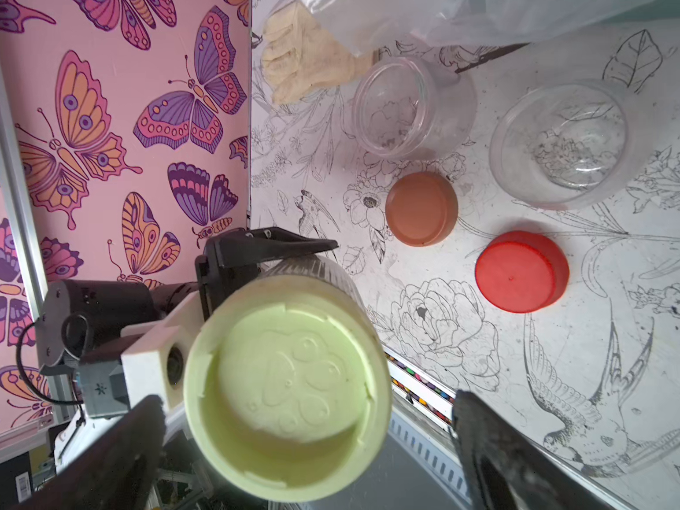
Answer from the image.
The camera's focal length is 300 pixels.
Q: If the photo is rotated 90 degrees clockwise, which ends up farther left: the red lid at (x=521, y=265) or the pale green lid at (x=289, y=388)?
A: The pale green lid.
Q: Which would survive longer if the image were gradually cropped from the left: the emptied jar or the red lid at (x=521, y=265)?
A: The red lid.
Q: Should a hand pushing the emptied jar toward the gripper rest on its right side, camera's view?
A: Yes.
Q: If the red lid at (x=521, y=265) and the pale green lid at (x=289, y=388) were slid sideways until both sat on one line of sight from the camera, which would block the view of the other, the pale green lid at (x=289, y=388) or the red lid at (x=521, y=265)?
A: The pale green lid.
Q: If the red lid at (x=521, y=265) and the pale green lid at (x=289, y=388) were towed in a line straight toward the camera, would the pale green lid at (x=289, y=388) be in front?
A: Yes.
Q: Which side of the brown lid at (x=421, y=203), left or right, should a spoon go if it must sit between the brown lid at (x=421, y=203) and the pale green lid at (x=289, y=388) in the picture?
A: Left.
